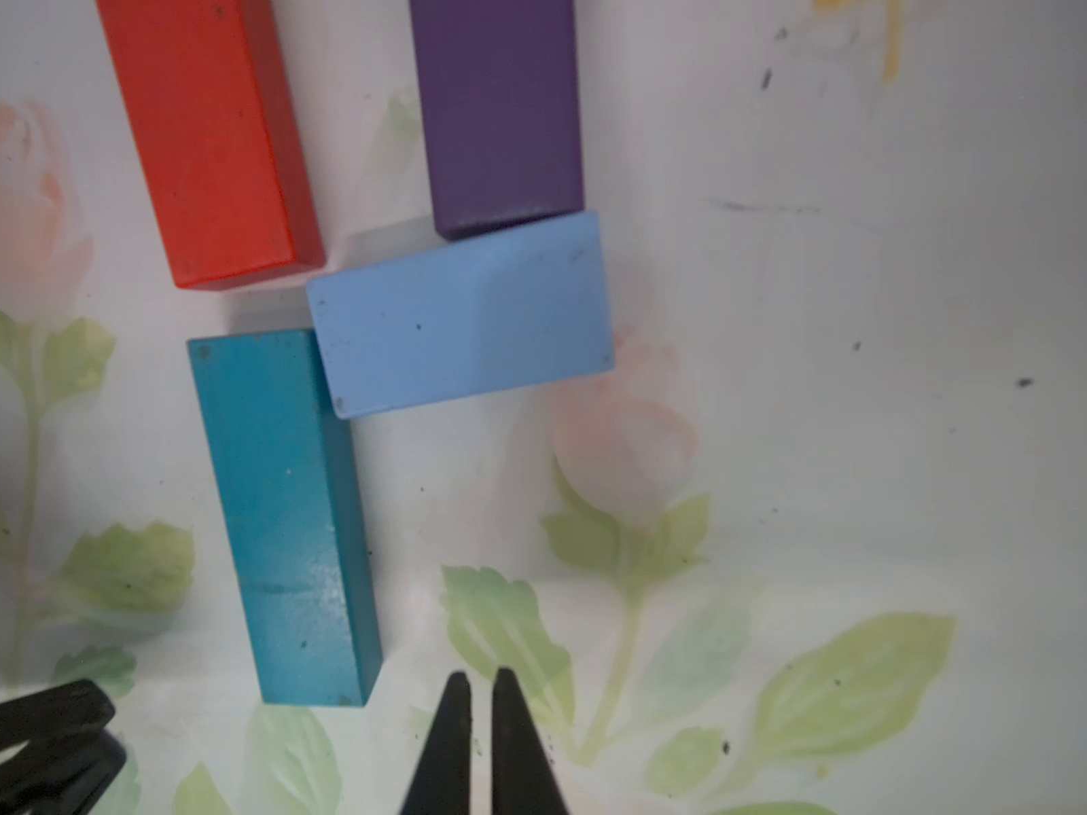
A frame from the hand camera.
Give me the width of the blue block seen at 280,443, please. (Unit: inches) Around 1.2 inches, I'd say.
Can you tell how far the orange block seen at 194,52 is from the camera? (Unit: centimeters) Close to 8.6 centimeters.
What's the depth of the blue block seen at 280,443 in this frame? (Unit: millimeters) Around 103 millimeters.
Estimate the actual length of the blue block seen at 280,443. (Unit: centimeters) My estimate is 8.7 centimeters.
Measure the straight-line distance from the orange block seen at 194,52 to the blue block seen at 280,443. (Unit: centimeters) It comes to 7.2 centimeters.
